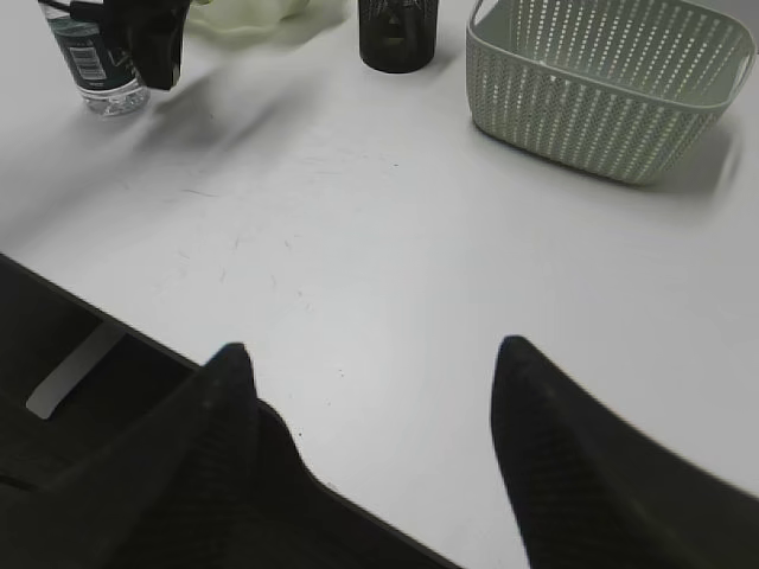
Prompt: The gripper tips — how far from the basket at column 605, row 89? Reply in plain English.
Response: I'd put it at 36.2 centimetres.

